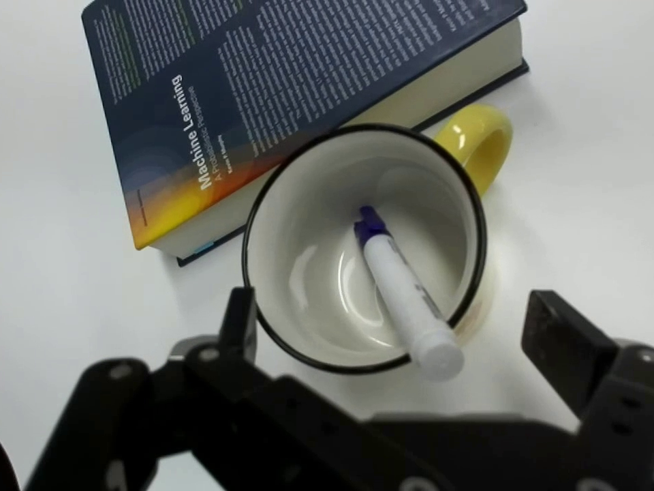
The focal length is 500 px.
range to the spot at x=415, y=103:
26.0 cm
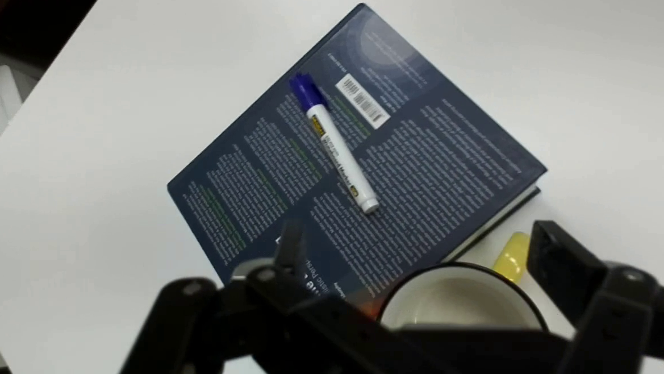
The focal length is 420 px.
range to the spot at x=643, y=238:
28.1 cm
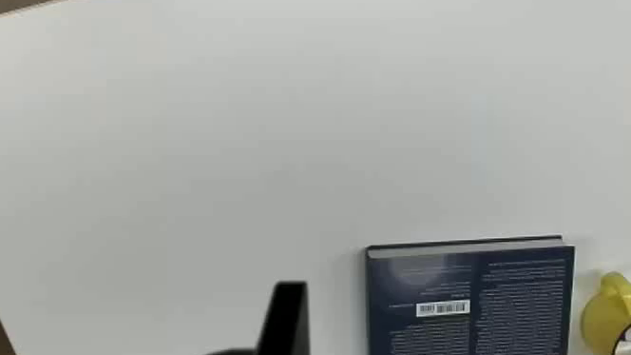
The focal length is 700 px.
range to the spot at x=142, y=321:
71.2 cm
